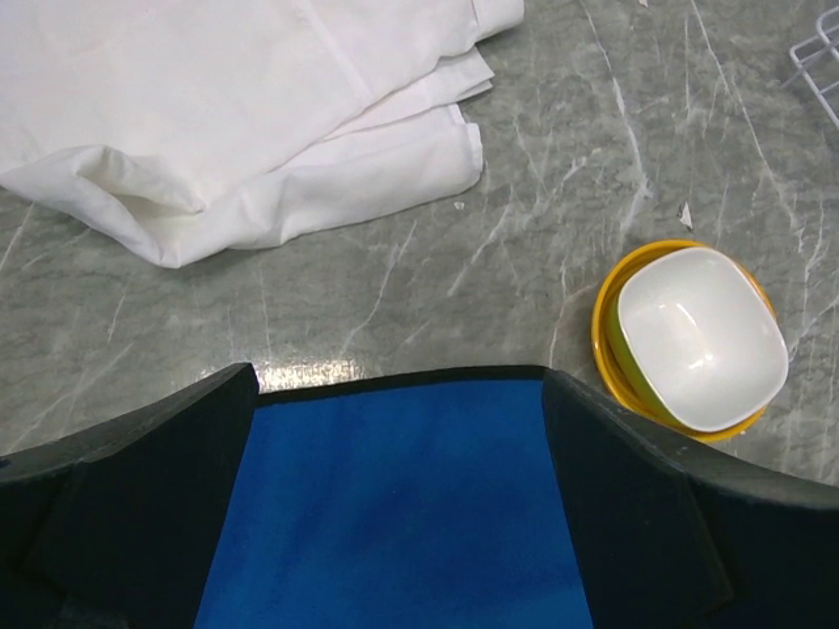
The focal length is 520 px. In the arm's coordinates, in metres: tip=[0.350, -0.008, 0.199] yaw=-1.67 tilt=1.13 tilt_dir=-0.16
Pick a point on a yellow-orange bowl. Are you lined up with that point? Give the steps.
Yellow-orange bowl: pixel (601, 320)
Spot straight below the gripper: (369, 415)
Error right in the image ≈ 0.135 m
Error up in the image ≈ 0.057 m
Image right, in the arm's axes = (cos(yaw), sin(yaw)) = (cos(-1.67), sin(-1.67)) = (-0.099, -0.995)
Image up, in the arm's axes = (-sin(yaw), cos(yaw)) = (0.995, -0.099)
Move = error right × image right + error up × image up = 0.135 × (-0.099, -0.995) + 0.057 × (0.995, -0.099) = (0.043, -0.140) m
Target = tip + move = (0.350, -0.008) + (0.043, -0.140) = (0.393, -0.148) m
Distance to move = √(0.043² + (-0.140)²) = 0.146 m
Lined up (within 0.02 m)? 0.146 ≥ 0.02, so no
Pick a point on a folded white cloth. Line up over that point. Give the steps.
Folded white cloth: pixel (236, 118)
Spot straight below the gripper: (369, 415)
Error right in the image ≈ -0.096 m
Error up in the image ≈ 0.189 m
Image right, in the arm's axes = (cos(yaw), sin(yaw)) = (cos(-1.67), sin(-1.67)) = (-0.099, -0.995)
Image up, in the arm's axes = (-sin(yaw), cos(yaw)) = (0.995, -0.099)
Move = error right × image right + error up × image up = -0.096 × (-0.099, -0.995) + 0.189 × (0.995, -0.099) = (0.198, 0.077) m
Target = tip + move = (0.350, -0.008) + (0.198, 0.077) = (0.548, 0.069) m
Distance to move = √(0.198² + 0.077²) = 0.212 m
Lined up to begin with (within 0.02 m)? 0.212 ≥ 0.02, so no
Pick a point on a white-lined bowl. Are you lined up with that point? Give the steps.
White-lined bowl: pixel (702, 338)
Spot straight below the gripper: (369, 415)
Error right in the image ≈ 0.219 m
Error up in the image ≈ 0.054 m
Image right, in the arm's axes = (cos(yaw), sin(yaw)) = (cos(-1.67), sin(-1.67)) = (-0.099, -0.995)
Image up, in the arm's axes = (-sin(yaw), cos(yaw)) = (0.995, -0.099)
Move = error right × image right + error up × image up = 0.219 × (-0.099, -0.995) + 0.054 × (0.995, -0.099) = (0.032, -0.223) m
Target = tip + move = (0.350, -0.008) + (0.032, -0.223) = (0.382, -0.231) m
Distance to move = √(0.032² + (-0.223)²) = 0.225 m
Lined up (within 0.02 m)? 0.225 ≥ 0.02, so no
